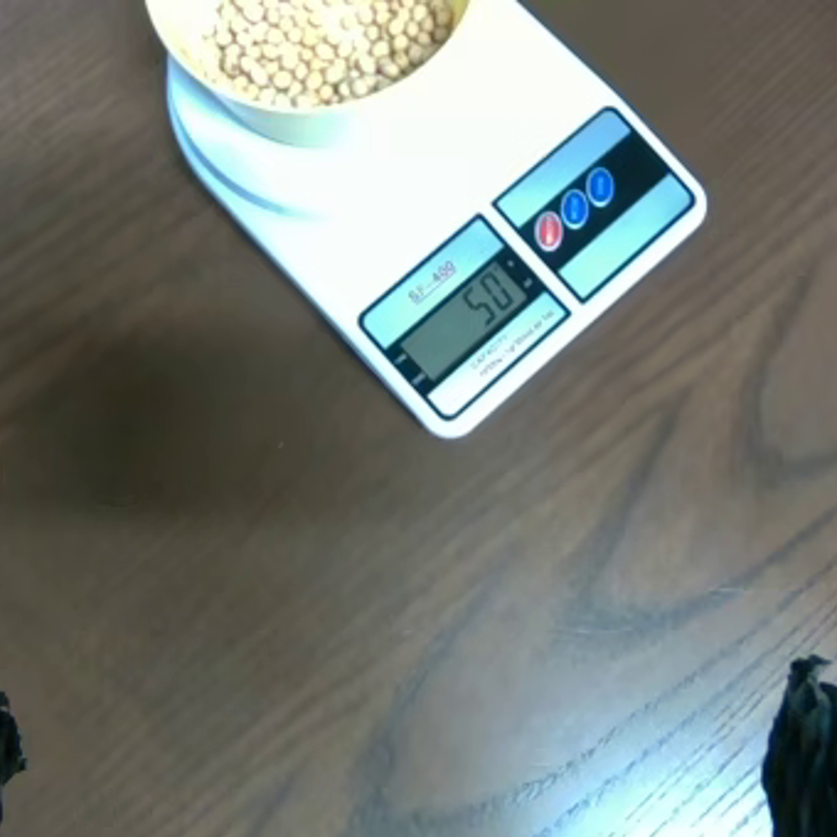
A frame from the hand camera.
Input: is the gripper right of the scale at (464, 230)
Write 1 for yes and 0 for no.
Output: 0
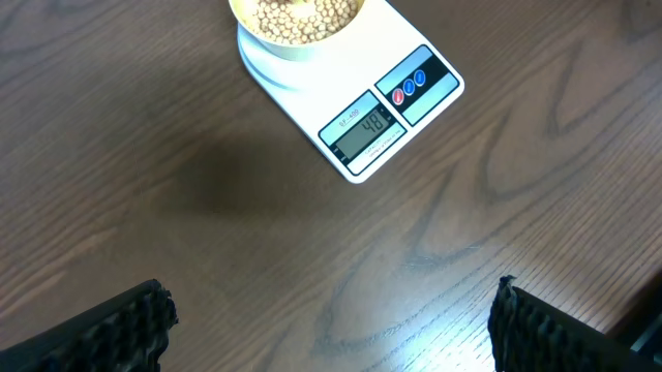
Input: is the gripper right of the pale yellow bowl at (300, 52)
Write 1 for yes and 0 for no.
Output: 1
